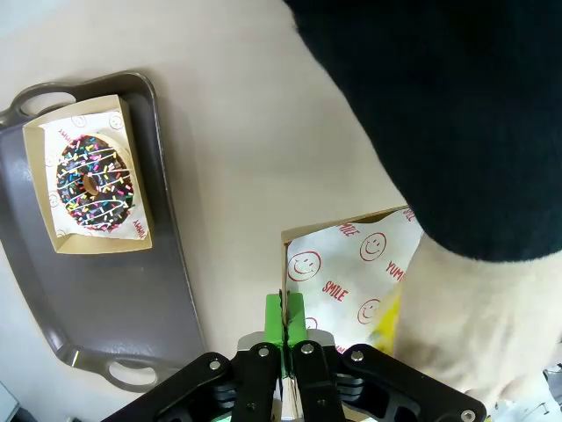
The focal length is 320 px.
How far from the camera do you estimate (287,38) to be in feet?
0.794

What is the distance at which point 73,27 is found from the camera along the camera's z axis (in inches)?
9.37

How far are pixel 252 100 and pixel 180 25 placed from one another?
0.099m

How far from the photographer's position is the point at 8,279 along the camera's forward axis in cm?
37.1

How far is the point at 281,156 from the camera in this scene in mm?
280

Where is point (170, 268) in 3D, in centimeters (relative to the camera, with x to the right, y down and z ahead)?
(-11.8, 5.8, 32.6)

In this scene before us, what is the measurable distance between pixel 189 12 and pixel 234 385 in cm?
28.4

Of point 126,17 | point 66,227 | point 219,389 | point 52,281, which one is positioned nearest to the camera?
point 219,389

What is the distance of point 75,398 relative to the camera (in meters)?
0.477

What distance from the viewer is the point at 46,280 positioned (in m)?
0.356

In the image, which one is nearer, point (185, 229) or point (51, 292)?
point (185, 229)

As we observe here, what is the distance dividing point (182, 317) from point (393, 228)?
286 millimetres

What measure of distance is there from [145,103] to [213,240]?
15.0cm

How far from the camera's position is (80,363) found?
15.70 inches

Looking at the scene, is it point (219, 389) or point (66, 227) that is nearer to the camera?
point (219, 389)

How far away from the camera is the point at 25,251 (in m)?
0.340

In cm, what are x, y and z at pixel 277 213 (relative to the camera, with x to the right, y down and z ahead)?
(-0.2, -0.2, 30.1)

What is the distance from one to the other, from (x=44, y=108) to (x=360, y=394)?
1.247 ft

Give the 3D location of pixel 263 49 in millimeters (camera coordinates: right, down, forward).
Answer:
(-14, -141, 246)

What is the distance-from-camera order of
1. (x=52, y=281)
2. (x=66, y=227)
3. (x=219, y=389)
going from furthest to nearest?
(x=52, y=281) > (x=66, y=227) > (x=219, y=389)

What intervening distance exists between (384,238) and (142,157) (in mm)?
228

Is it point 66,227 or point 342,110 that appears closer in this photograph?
point 342,110

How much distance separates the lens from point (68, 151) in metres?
0.245
